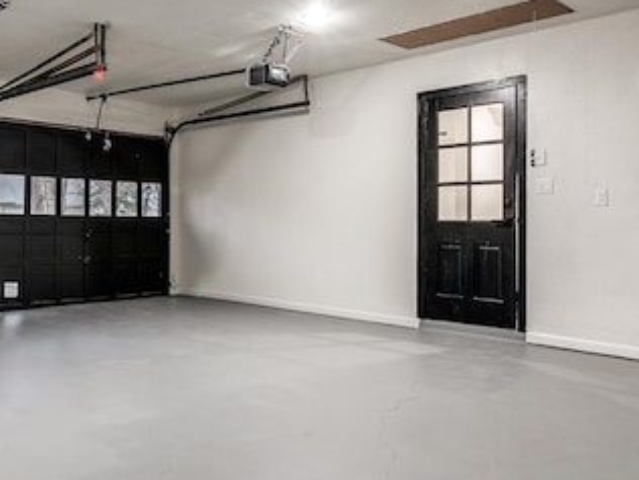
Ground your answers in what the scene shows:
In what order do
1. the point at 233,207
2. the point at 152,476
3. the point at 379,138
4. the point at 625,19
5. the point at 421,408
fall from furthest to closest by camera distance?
the point at 233,207
the point at 379,138
the point at 625,19
the point at 421,408
the point at 152,476

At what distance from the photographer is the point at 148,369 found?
172 inches

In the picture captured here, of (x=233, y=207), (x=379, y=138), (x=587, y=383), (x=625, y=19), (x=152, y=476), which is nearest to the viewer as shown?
(x=152, y=476)

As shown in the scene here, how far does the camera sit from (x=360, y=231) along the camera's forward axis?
23.4 ft

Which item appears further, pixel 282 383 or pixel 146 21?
pixel 146 21

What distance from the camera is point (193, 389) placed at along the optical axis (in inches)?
153

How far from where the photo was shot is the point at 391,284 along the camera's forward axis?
6.91 m

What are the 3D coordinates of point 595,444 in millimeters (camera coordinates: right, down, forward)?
(1279, 977, 3355)

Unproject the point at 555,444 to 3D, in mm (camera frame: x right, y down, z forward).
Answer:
(1087, 975, 3309)

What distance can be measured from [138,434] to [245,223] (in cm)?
543

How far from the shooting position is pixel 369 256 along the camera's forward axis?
708cm

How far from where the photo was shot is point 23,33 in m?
5.25

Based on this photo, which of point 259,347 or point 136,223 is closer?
point 259,347

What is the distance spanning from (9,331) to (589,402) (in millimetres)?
4805

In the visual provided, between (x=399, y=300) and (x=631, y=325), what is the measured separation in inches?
81.6

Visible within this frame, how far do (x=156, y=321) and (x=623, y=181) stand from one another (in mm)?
4457

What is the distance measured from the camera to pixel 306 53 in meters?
6.40

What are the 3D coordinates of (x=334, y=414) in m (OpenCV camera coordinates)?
(0.06, 0.96, 3.57)

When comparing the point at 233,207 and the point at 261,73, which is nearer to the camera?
the point at 261,73

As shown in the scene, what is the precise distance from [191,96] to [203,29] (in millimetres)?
2839

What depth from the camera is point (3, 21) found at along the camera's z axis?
4.93 metres

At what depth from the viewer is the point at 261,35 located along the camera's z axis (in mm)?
5753

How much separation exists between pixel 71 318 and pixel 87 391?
3.08m
